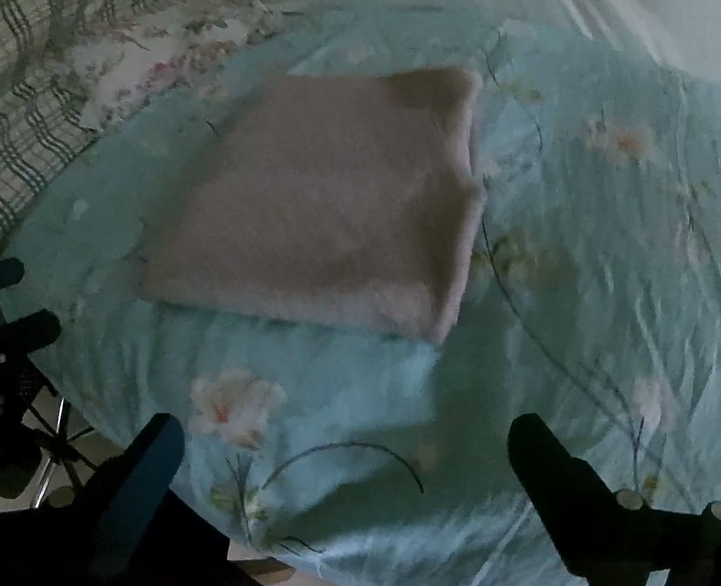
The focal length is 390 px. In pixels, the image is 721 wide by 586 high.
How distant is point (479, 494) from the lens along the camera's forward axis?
0.155 meters

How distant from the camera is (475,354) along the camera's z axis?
21.0cm

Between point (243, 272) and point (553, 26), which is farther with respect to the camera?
point (553, 26)

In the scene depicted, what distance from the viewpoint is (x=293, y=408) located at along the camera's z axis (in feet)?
0.683

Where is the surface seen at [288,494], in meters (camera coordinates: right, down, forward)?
(-0.038, 0.110, 0.188)

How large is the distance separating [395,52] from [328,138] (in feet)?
0.959

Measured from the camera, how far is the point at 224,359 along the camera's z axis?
0.752ft

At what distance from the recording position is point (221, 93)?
0.502 meters

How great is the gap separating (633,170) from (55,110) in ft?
2.672

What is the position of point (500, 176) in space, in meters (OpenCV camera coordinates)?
(0.121, -0.100, 0.308)

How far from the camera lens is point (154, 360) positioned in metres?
0.239

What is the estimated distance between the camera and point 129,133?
490 mm

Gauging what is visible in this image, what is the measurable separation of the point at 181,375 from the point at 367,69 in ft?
1.437

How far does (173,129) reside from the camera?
0.460 meters

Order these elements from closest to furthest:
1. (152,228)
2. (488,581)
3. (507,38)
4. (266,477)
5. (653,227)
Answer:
(488,581)
(266,477)
(653,227)
(152,228)
(507,38)

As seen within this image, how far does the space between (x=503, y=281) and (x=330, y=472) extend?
0.158 meters

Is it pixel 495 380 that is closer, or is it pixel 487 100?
pixel 495 380

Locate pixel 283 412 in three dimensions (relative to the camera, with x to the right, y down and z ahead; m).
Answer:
(-0.043, 0.067, 0.208)

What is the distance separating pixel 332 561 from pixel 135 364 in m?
0.189

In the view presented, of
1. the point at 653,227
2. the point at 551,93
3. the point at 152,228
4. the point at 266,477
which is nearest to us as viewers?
the point at 266,477

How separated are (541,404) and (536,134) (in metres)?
0.292

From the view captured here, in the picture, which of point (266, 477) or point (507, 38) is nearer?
point (266, 477)

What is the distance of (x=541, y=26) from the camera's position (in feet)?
1.464
